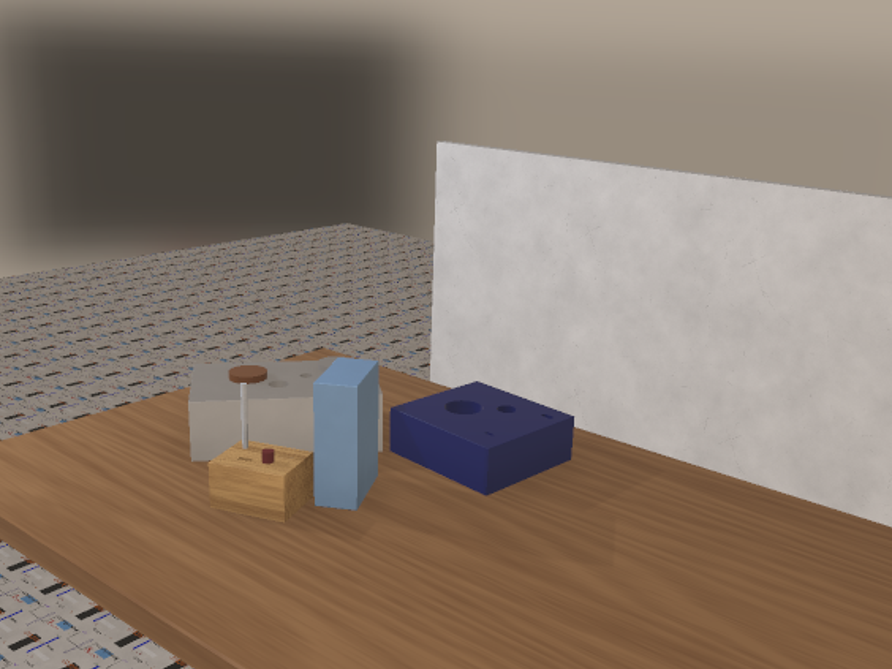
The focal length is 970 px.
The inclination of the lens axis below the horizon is 17°.
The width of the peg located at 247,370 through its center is 4 centimetres.
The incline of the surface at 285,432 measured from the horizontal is 90°.
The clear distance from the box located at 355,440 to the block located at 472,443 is 5 centimetres.
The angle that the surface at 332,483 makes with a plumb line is 0°.
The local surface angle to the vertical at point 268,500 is 0°.
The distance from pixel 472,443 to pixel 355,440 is 13 centimetres.
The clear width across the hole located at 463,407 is 4 centimetres.
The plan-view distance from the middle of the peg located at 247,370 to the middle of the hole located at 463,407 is 25 centimetres.
